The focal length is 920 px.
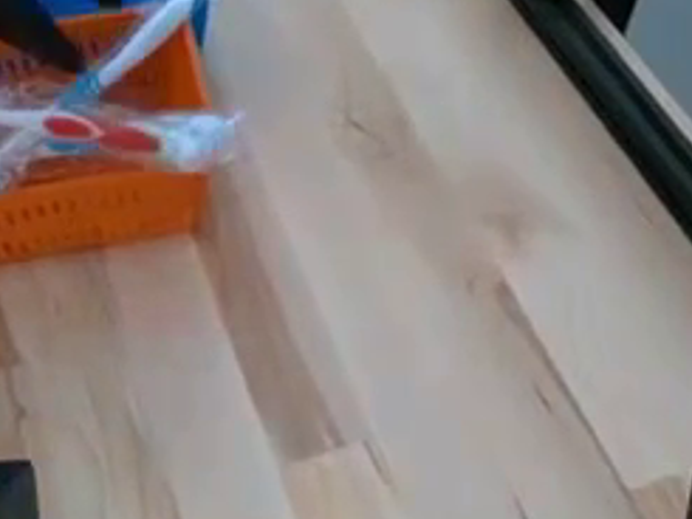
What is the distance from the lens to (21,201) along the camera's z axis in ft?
1.284

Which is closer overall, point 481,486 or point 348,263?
point 481,486

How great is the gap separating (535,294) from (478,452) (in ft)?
0.290

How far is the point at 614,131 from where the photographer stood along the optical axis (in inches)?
19.61

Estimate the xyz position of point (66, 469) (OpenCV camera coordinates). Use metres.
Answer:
(-0.116, 0.087, 0.368)

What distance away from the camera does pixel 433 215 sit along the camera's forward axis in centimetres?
46.2

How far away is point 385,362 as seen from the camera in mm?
408

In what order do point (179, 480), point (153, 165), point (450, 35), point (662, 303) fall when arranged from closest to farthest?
point (179, 480), point (153, 165), point (662, 303), point (450, 35)

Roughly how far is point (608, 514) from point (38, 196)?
10.68 inches

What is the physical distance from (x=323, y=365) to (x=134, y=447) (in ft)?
0.294

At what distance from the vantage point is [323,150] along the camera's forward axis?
485mm

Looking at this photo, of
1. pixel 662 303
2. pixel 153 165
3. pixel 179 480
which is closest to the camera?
pixel 179 480

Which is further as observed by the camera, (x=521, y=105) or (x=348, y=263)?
(x=521, y=105)

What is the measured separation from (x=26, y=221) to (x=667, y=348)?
0.956 feet

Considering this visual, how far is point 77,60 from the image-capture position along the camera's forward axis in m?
0.364

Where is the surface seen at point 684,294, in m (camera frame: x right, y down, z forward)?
(0.156, 0.017, 0.439)

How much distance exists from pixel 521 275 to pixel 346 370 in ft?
0.326

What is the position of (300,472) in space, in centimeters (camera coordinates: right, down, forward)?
(-1.9, 8.8, 37.3)

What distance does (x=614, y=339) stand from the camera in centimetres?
42.1

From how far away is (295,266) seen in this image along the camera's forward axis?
17.25 inches

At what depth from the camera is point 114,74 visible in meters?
0.436

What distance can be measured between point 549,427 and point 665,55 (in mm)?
1690
